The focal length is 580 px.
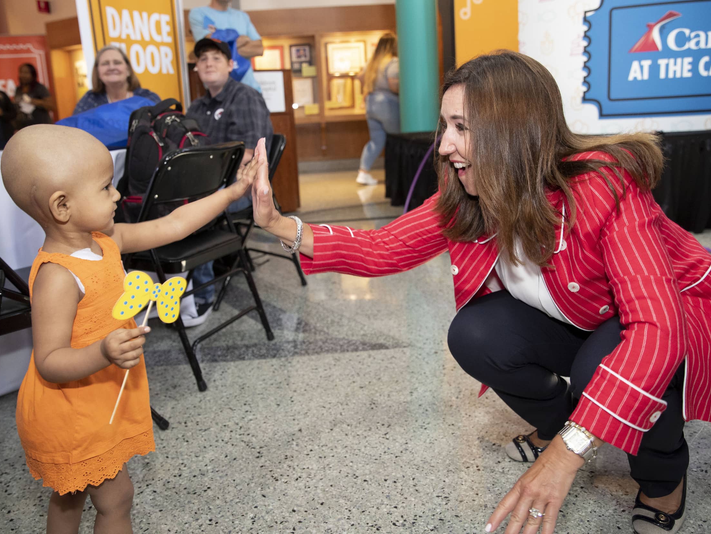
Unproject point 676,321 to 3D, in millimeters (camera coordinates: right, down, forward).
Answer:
(570, 97, 1012)

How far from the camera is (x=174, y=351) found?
2513mm

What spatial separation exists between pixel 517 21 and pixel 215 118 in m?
2.54

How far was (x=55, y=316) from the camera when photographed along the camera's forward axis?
1.02m

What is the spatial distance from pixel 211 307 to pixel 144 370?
187cm

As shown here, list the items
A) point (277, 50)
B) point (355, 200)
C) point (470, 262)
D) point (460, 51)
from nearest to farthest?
point (470, 262) < point (460, 51) < point (355, 200) < point (277, 50)

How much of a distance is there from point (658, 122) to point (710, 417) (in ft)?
10.2

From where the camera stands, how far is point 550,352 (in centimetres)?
147

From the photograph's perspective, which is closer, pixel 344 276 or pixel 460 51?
pixel 344 276

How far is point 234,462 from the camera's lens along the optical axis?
1.69 m

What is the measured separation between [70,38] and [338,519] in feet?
31.9

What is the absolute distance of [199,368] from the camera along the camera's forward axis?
2.17 m

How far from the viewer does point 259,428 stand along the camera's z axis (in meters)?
1.87

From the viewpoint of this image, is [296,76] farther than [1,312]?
Yes

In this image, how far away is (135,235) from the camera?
1.28m

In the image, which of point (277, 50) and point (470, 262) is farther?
point (277, 50)

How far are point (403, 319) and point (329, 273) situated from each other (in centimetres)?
106

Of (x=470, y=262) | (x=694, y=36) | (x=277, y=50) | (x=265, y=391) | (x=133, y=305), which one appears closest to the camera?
(x=133, y=305)

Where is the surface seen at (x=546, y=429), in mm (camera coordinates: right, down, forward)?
(510, 434, 1530)

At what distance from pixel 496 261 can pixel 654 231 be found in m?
0.41

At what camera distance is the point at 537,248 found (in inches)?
48.8

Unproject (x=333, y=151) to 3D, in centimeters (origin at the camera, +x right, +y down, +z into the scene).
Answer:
(-34, -184, 924)

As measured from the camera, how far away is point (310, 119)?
905 centimetres
